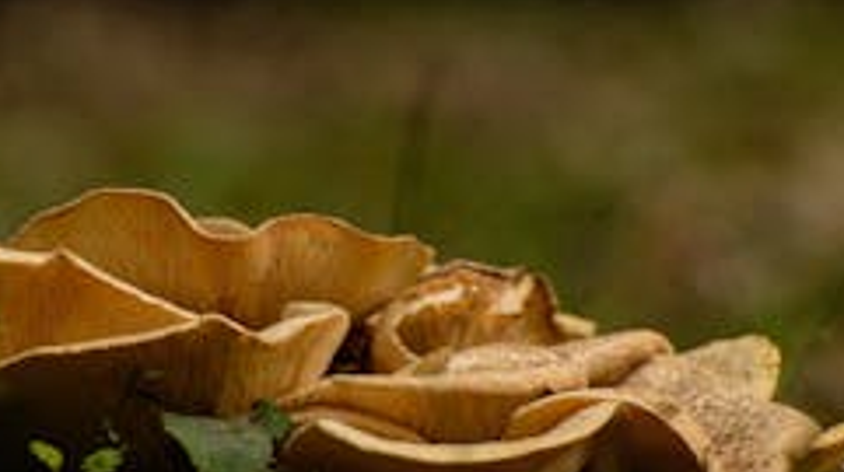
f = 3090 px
Looking through the camera, the spot at (414,291) is about 76.2 centimeters away.
Measured in 3D, the distance from the small mushroom at pixel (474,386) to the mushroom cluster at pixel (407,400) is 1.8 centimeters.
The mushroom cluster appears at a camera distance of 69.8 centimeters.
The small mushroom at pixel (474,386) is at a depth of 68.8 centimeters.
In the real scene, the spot at (218,456) and the spot at (744,361) are separated by 14.4 centimeters, point to point.
The spot at (414,291) and the spot at (92,372) sit about 9.4 centimeters from each other.
